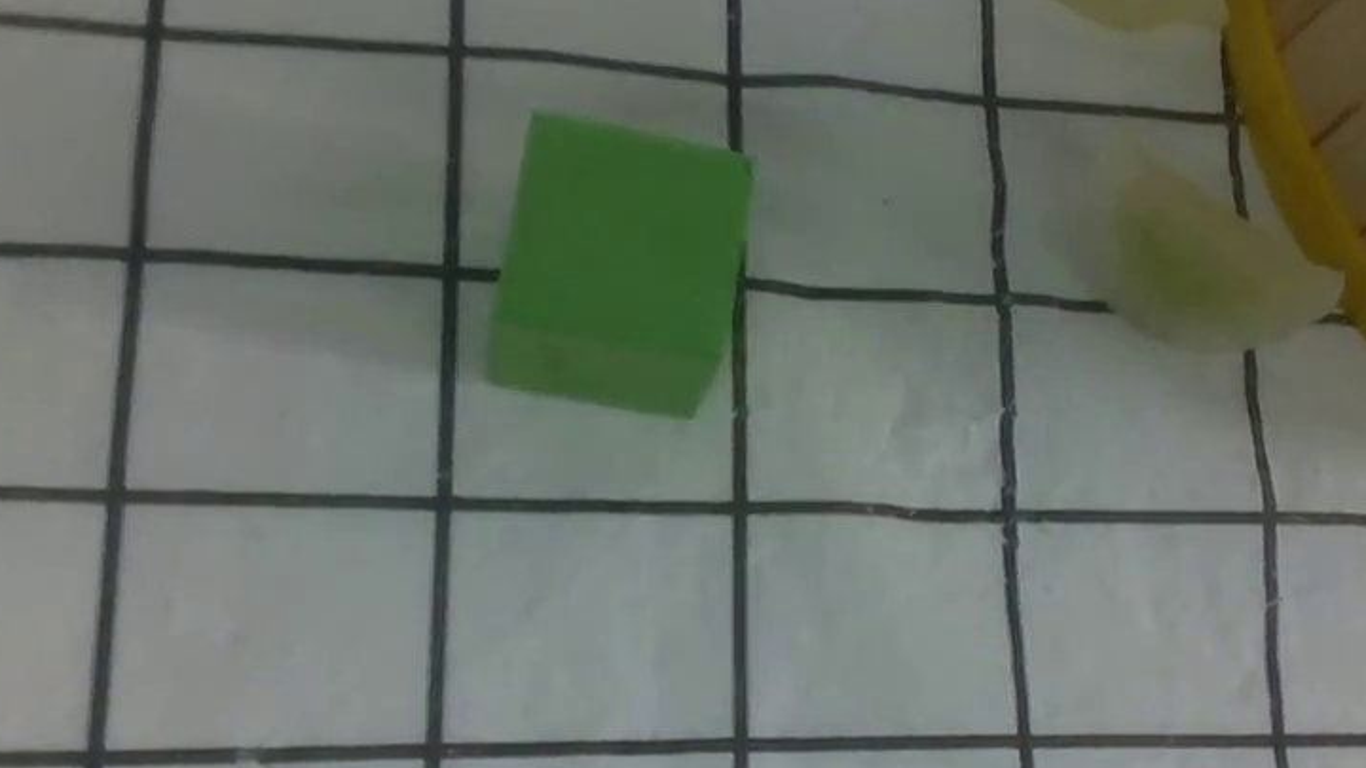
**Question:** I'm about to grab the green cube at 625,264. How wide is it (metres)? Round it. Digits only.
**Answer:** 0.03

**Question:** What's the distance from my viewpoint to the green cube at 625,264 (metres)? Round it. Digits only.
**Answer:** 0.26

